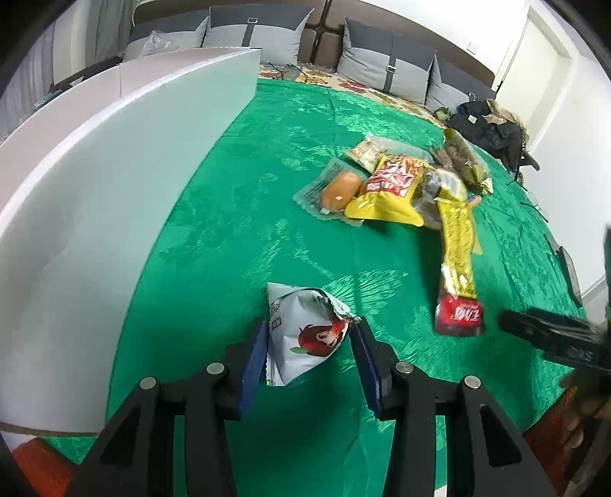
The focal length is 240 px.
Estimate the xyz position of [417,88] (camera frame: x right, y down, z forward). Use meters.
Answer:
(0.645, -1.032, 1.005)

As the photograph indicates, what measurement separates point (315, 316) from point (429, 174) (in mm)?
210

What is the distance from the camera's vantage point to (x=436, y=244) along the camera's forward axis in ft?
0.70

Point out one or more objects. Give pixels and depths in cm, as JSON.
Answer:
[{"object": "bed", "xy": [244, 229], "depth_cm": 17.2}, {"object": "white box", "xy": [114, 184], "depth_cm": 8.3}, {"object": "white snack packet", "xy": [301, 333], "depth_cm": 10.8}]

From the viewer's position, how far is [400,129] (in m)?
0.41

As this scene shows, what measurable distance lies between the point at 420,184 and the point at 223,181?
19.8 cm

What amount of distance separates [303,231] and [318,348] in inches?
3.93

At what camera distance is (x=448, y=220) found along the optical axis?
0.19 m

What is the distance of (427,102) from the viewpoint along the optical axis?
1073mm

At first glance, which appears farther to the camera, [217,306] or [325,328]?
[217,306]

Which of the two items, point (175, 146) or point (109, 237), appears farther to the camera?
point (175, 146)

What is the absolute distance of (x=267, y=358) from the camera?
0.11 meters

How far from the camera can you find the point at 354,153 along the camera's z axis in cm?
25.8

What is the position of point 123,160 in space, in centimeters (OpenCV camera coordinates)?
(-9.4, -5.2, 8.4)

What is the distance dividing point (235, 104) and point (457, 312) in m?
0.35

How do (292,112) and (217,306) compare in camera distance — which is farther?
(292,112)

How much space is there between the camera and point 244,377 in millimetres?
73

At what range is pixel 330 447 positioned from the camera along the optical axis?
100mm
